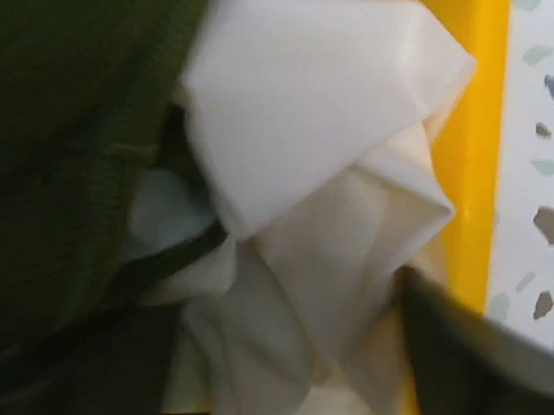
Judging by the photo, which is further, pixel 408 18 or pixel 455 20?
pixel 455 20

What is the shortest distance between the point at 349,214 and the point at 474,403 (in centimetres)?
4.6

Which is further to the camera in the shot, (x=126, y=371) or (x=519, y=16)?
(x=519, y=16)

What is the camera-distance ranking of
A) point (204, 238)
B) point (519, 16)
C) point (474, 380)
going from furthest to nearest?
point (519, 16), point (204, 238), point (474, 380)

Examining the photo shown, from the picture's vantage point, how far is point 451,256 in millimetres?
115

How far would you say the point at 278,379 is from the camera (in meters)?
0.126

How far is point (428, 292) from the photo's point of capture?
0.117 metres

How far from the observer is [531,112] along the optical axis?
195 mm

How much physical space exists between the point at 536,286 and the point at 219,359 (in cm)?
14.3

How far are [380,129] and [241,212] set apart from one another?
0.031 m

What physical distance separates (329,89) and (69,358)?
0.218ft

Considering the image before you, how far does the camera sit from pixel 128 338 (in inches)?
4.17

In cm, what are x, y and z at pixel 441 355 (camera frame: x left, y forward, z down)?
(-3.3, 10.0, 3.0)

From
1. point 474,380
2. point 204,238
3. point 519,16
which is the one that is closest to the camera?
point 474,380

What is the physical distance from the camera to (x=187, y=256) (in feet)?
0.345

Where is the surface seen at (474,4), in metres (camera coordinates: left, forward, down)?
(-0.045, 0.111, -0.046)

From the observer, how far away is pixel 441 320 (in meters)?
0.101

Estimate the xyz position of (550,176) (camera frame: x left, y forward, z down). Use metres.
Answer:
(-0.113, 0.199, -0.013)

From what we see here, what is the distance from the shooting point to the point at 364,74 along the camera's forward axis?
0.316 ft

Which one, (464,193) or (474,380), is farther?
(464,193)

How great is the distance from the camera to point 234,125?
95 millimetres

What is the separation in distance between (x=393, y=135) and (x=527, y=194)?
12.8cm

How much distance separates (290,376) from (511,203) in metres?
0.124
